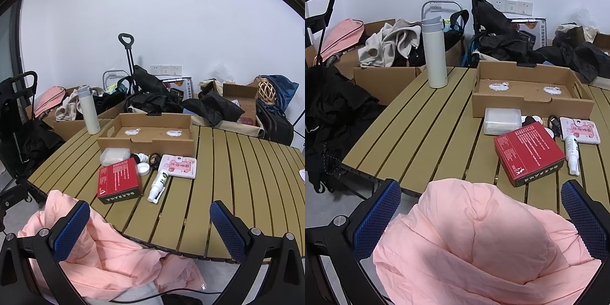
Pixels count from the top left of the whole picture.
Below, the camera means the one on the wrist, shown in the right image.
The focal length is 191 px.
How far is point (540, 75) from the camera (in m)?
0.604
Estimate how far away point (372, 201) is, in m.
0.078
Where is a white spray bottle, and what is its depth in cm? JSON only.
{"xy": [572, 154], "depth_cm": 35.1}
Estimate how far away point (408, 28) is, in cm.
67.8
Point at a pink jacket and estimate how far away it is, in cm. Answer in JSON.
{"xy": [481, 256], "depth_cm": 18.3}
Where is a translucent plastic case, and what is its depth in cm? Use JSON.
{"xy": [501, 121], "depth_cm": 41.2}
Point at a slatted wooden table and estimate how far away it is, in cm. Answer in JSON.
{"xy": [425, 130], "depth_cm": 44.5}
